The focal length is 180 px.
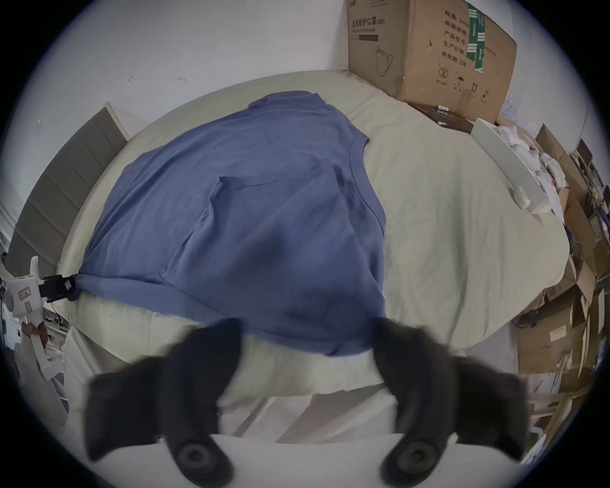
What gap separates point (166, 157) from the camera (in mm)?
326

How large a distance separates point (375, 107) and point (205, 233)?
45.9cm

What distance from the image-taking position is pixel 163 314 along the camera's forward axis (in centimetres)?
15.5

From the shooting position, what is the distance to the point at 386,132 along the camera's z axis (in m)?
0.272

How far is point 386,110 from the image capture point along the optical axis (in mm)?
328

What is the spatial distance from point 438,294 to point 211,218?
260 mm

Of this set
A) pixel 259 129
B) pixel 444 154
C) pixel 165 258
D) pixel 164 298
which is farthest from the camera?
pixel 259 129

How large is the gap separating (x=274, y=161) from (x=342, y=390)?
0.945ft

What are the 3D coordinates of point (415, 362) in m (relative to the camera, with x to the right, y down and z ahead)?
(0.051, 0.055, 0.062)

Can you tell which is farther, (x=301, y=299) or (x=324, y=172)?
(x=324, y=172)

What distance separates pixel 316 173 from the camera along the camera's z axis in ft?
0.735

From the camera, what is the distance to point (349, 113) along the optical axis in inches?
12.45

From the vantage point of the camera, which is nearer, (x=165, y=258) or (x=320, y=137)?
(x=165, y=258)

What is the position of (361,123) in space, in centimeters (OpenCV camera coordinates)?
(11.0, -23.6, 29.1)

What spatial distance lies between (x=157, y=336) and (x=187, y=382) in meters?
0.155

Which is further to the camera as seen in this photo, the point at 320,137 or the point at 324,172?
the point at 320,137

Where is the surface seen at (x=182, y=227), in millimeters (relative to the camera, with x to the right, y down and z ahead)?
(-164, -22, 206)

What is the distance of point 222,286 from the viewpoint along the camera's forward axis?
163mm

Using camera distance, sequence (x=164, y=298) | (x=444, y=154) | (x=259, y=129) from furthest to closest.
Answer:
(x=259, y=129)
(x=444, y=154)
(x=164, y=298)

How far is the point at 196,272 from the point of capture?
170 mm

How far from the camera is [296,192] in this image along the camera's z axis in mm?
209

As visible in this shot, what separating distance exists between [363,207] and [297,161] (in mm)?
121

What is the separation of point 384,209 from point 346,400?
0.643 feet
